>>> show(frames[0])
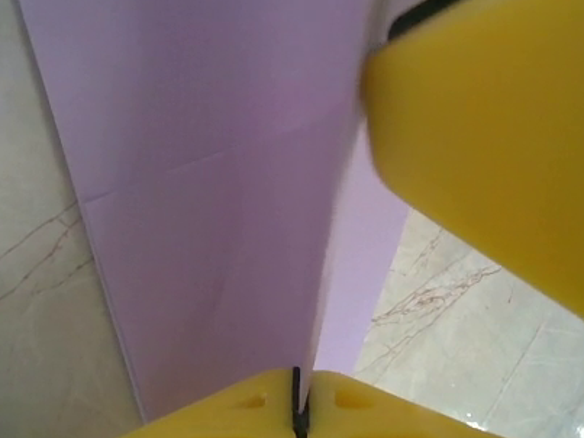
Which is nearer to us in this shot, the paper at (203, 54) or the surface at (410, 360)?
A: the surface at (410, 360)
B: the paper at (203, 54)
B
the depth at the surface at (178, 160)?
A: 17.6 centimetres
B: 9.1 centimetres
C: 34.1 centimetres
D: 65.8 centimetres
B
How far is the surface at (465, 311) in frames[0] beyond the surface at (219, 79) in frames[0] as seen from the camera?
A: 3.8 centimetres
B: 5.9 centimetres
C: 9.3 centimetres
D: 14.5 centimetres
B
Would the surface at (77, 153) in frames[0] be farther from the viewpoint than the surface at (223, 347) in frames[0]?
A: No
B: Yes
A
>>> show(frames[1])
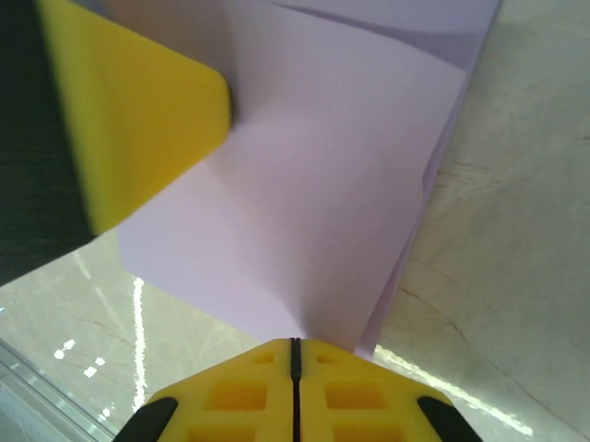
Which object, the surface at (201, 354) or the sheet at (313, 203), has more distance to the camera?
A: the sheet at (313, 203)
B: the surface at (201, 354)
B
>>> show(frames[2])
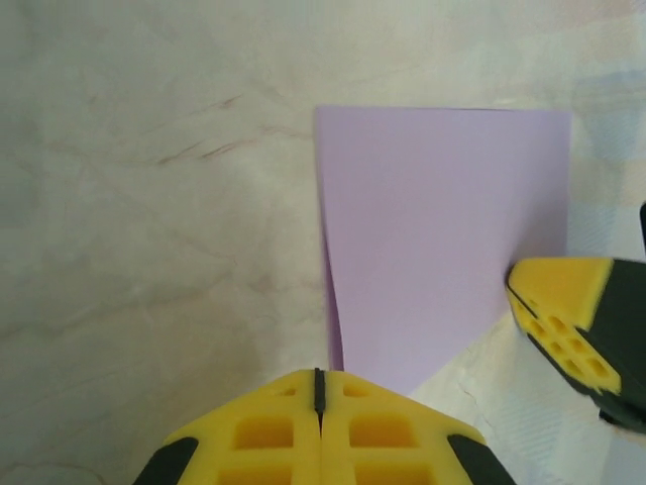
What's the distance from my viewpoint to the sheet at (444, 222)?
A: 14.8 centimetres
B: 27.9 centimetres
A
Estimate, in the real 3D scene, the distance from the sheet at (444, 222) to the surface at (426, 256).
1.6 centimetres
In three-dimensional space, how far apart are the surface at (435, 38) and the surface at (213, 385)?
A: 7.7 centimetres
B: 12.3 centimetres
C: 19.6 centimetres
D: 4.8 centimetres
B
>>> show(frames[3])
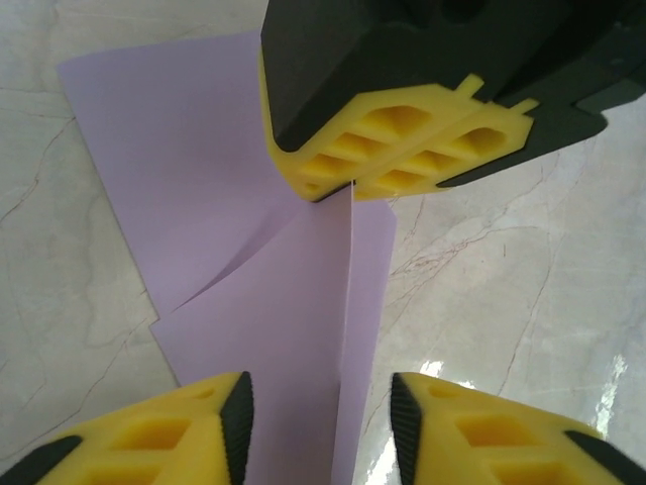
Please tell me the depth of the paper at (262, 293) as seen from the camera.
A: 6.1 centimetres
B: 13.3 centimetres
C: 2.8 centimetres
B
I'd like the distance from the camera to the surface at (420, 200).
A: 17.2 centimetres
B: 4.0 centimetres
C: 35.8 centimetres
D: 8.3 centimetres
A
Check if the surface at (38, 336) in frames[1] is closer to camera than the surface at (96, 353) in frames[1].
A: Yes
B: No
B
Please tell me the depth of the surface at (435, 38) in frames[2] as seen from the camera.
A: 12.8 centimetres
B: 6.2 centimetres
A
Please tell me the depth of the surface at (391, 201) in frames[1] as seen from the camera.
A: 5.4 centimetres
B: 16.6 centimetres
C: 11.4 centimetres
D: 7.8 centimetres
D
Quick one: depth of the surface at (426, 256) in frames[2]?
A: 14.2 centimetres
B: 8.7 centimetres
A
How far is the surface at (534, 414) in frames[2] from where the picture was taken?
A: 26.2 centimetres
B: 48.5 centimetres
A
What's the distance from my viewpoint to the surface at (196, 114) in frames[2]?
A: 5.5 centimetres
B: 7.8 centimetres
B
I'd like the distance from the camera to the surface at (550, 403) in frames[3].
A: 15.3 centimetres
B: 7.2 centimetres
A
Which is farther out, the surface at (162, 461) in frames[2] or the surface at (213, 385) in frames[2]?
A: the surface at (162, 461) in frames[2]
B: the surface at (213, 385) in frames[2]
B
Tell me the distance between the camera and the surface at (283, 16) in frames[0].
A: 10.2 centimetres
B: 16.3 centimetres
A
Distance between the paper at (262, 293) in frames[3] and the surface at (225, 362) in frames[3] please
2.5 centimetres
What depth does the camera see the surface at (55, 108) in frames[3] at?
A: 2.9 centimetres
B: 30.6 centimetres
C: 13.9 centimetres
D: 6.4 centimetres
C
